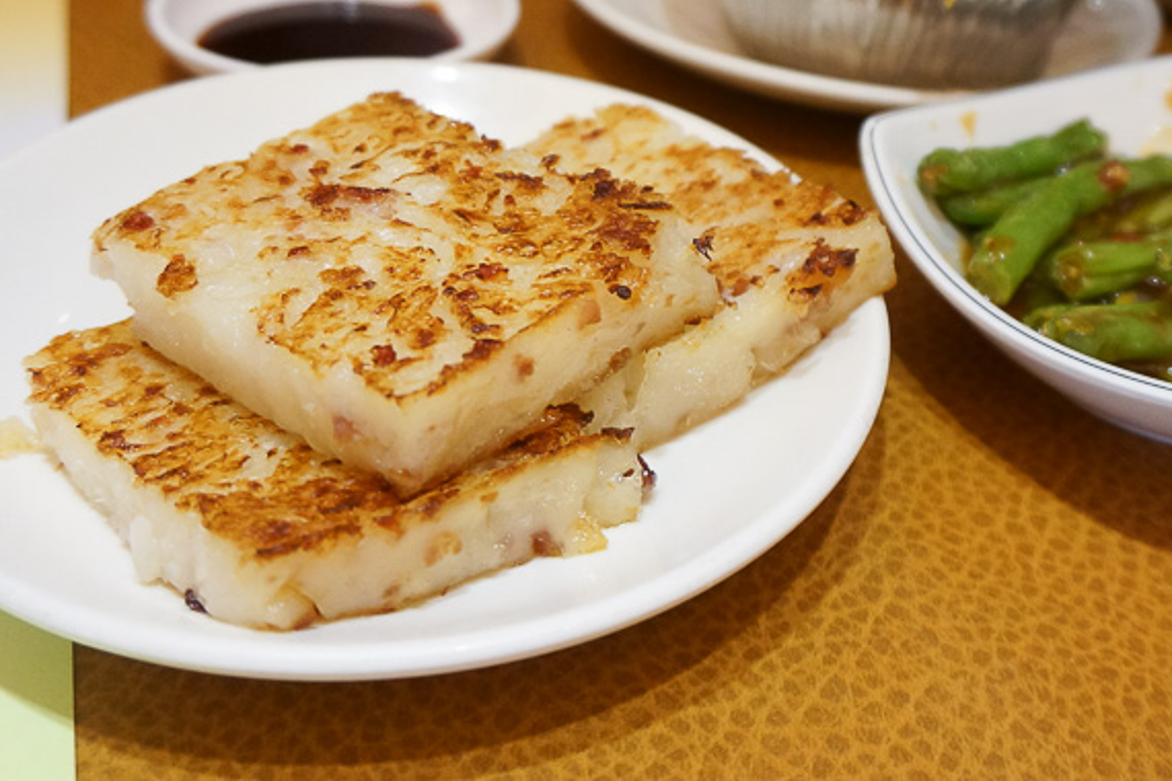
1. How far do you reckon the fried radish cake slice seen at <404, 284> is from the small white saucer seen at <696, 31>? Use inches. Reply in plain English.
The fried radish cake slice seen at <404, 284> and the small white saucer seen at <696, 31> are 6.9 inches apart.
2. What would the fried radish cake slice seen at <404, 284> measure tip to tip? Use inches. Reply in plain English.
Measured end to end, the fried radish cake slice seen at <404, 284> is approximately 3.8 inches.
